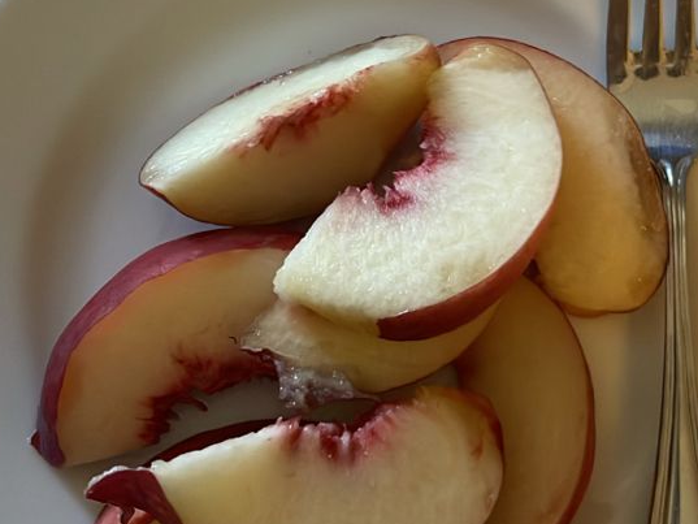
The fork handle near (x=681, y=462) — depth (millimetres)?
351
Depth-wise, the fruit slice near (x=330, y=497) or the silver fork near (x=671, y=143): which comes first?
fruit slice
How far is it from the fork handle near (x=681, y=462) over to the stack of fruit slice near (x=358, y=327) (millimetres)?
81
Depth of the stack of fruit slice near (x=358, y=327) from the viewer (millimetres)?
334
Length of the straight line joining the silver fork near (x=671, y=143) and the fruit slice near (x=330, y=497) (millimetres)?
119
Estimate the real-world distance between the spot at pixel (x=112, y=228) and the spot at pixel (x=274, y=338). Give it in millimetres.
53
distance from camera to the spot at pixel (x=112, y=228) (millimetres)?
364
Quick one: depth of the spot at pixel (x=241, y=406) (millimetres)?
353
